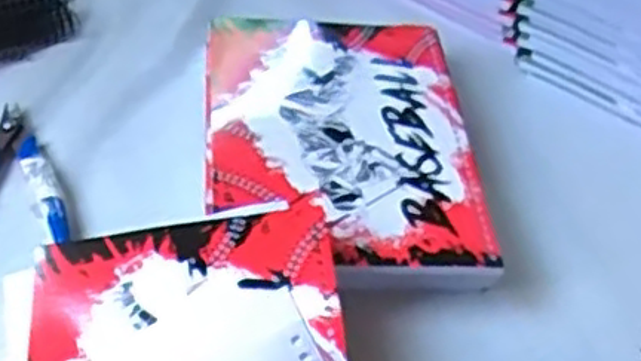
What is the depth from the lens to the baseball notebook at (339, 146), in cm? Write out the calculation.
Edges: (205, 164), (477, 164)
True size across the view ≈ 15.9 cm
Apparent size = 477 - 205 = 272 px
Focal length ≈ 870 px
Depth = focal length · true size / apparent size = 870 · 15.9 / 272 = 50.9 cm
